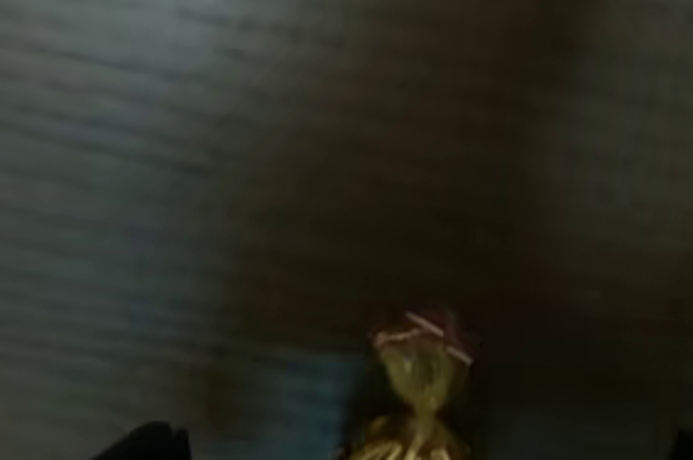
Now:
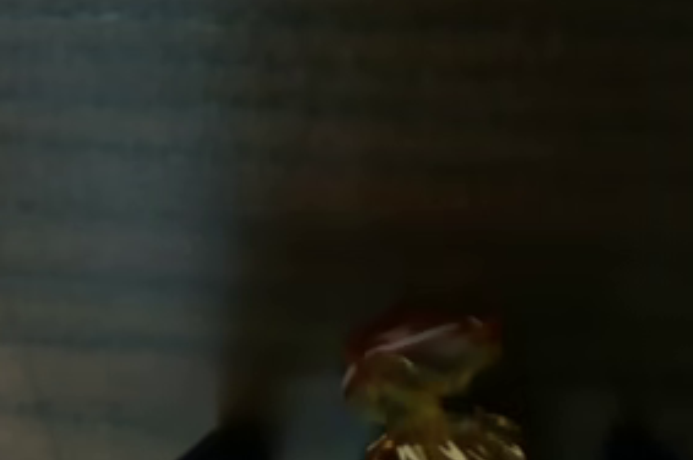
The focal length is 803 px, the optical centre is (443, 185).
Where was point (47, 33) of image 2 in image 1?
out of view
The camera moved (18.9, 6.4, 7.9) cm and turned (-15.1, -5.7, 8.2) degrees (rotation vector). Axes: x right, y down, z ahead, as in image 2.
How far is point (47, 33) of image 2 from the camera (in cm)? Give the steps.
Match in image 1: out of view, so can't triangulate
Depth ≈ 7.3 cm
